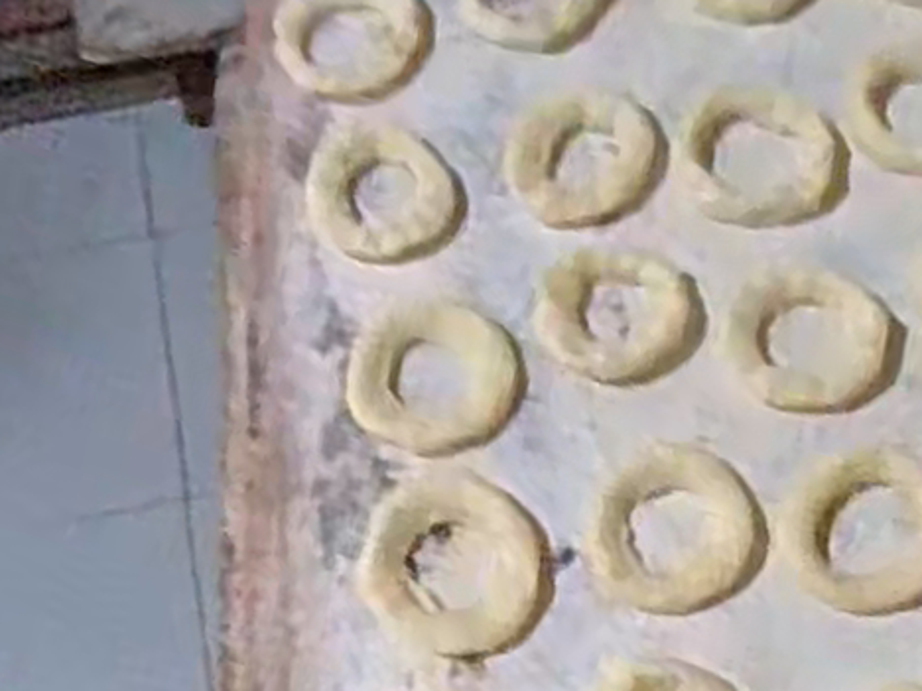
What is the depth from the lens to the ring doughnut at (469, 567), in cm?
52.3
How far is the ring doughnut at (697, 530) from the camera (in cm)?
52.0
